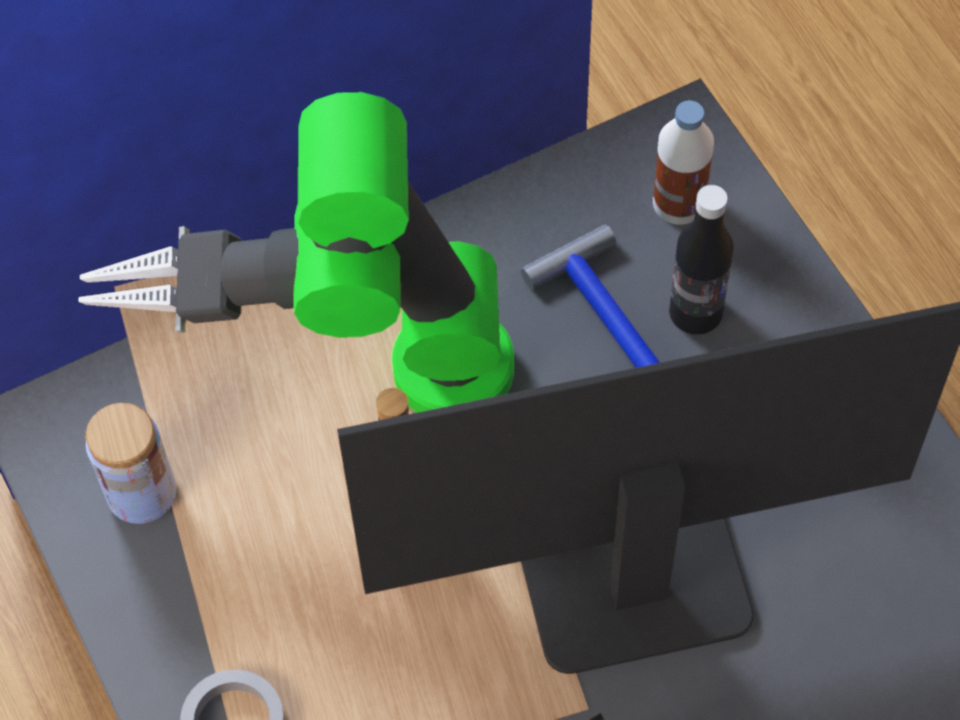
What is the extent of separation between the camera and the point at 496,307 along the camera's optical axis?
2.218 m

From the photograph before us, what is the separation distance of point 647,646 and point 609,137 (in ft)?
2.085

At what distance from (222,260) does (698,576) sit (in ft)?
1.936

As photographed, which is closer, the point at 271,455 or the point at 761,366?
the point at 761,366

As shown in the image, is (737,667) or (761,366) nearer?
(761,366)

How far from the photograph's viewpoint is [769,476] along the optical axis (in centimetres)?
205.0

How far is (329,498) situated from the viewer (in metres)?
2.271

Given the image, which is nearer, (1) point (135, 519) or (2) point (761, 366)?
(2) point (761, 366)

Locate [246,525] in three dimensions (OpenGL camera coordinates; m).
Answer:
(-0.247, -0.175, -2.258)

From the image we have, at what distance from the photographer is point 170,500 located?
2254 millimetres

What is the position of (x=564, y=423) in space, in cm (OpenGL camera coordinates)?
(7.3, -5.5, -185.4)

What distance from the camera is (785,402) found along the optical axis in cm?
191.5

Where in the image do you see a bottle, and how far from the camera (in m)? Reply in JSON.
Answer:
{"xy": [702, 266], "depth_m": 2.237}

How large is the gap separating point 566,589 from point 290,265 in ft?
1.498

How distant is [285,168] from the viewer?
275.6 cm

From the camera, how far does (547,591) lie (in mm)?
2205

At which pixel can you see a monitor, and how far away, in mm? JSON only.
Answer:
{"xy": [643, 478], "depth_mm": 1966}

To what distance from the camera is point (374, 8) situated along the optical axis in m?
2.575

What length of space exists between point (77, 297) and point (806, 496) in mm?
1086
